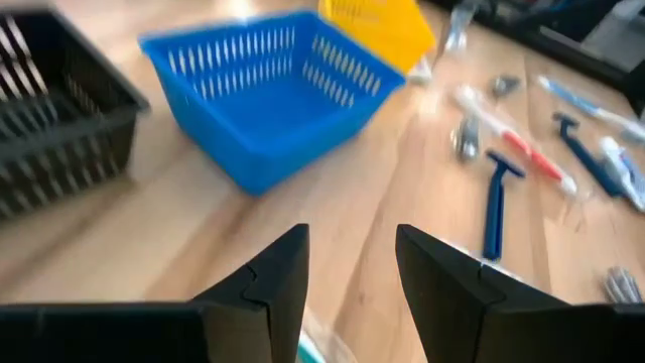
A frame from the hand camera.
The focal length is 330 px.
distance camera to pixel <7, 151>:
128 mm
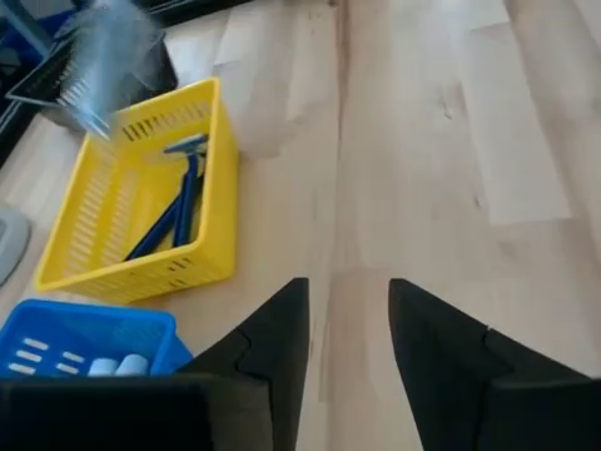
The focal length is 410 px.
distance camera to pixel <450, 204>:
241 mm
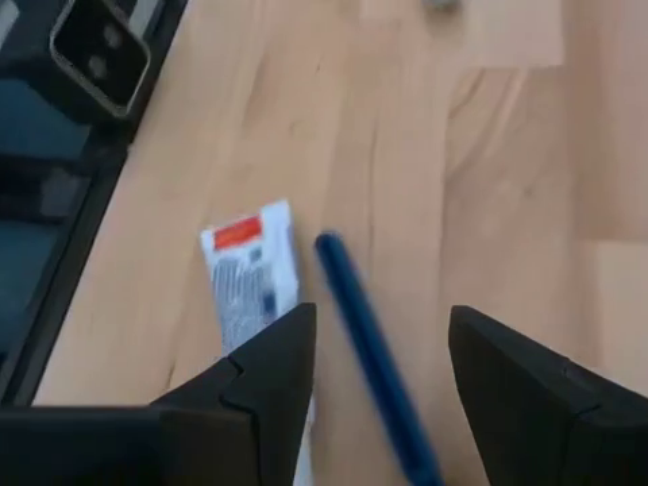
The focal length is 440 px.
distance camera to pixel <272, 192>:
182 mm
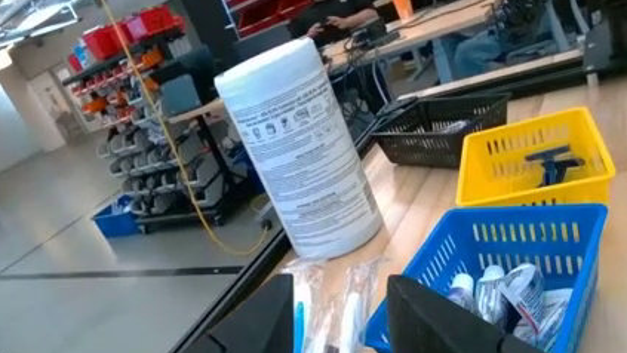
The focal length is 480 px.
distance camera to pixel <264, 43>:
2942 mm
